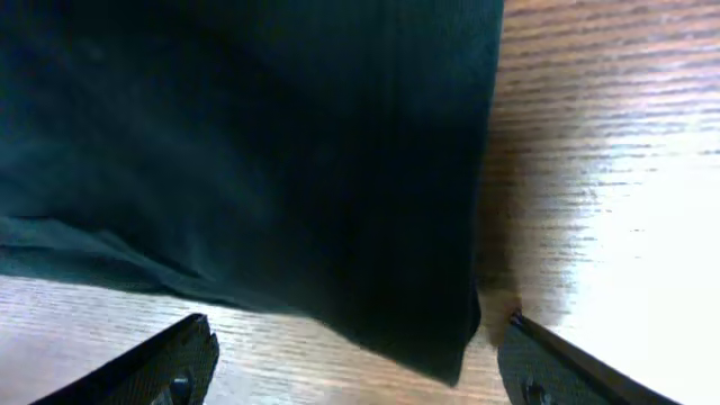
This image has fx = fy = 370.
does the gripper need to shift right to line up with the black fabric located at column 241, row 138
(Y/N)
N
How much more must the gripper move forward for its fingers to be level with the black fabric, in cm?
approximately 1.9 cm
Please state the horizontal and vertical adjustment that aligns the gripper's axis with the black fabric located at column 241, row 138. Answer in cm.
left by 2.9 cm, then up by 4.7 cm
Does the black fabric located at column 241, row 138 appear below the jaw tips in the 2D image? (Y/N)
N
